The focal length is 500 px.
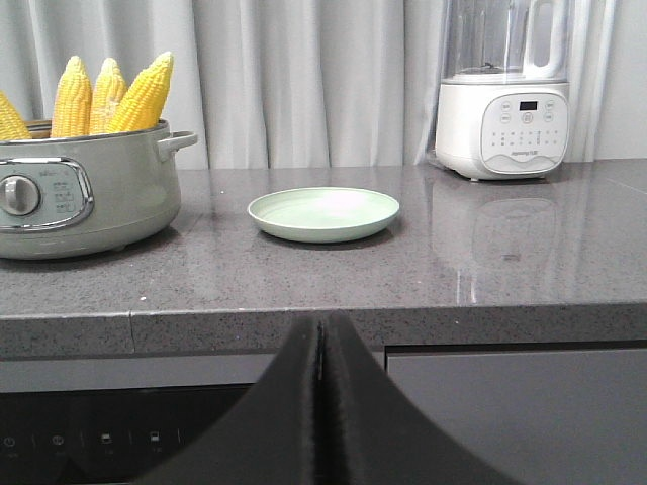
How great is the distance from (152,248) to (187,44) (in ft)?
1.724

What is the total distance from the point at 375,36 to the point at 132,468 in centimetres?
81.8

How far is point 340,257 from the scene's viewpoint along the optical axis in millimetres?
555

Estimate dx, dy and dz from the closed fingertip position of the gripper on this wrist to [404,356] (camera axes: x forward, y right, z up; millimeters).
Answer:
(349, 76, -90)

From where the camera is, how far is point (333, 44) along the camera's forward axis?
98.2 cm

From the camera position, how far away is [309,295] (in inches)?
18.29

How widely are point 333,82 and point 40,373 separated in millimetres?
741

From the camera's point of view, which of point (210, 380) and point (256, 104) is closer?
point (210, 380)

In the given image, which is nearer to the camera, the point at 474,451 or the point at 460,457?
the point at 460,457

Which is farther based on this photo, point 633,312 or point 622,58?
point 622,58

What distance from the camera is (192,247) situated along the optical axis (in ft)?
1.949

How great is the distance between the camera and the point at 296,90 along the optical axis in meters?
1.001

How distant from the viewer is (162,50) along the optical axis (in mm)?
967

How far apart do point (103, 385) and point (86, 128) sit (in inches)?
13.71

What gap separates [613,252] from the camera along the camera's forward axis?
0.557m

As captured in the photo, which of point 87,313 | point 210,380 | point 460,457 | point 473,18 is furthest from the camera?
point 473,18

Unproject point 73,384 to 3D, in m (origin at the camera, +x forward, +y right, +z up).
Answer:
(0.472, -0.234, -0.147)

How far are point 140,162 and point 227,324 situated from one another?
0.227m

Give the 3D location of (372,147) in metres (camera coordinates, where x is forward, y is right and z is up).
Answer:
(1.037, 0.101, 0.167)

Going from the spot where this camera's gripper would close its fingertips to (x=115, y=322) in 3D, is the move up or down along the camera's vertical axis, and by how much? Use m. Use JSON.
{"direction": "down", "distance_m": 0.053}

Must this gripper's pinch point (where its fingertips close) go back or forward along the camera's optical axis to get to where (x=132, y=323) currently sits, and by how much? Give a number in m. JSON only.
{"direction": "forward", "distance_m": 0.321}

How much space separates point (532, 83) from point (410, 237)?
40.1 cm

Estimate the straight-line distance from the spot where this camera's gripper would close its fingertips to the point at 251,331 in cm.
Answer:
33.8

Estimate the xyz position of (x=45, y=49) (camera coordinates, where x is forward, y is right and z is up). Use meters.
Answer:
(0.952, -0.523, 0.338)

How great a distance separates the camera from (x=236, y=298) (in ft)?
1.519

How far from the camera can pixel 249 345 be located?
45.1 centimetres

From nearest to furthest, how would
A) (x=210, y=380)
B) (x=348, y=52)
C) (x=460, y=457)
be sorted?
(x=460, y=457) → (x=210, y=380) → (x=348, y=52)
